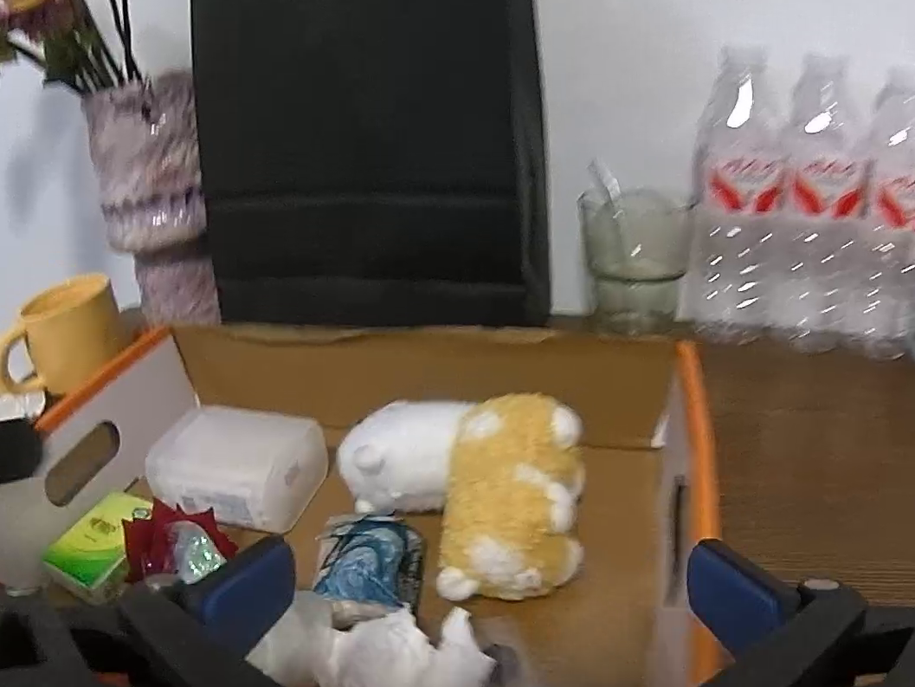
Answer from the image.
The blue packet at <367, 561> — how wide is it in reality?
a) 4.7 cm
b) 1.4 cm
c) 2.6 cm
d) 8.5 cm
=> a)
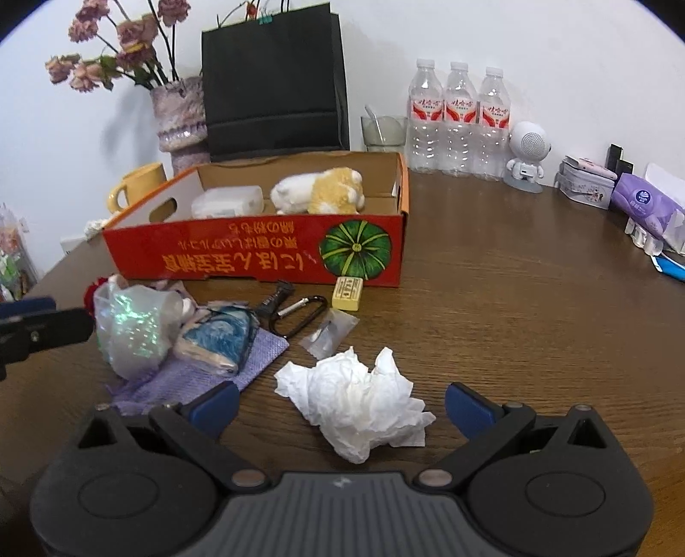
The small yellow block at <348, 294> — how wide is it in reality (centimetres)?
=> 2.3 cm
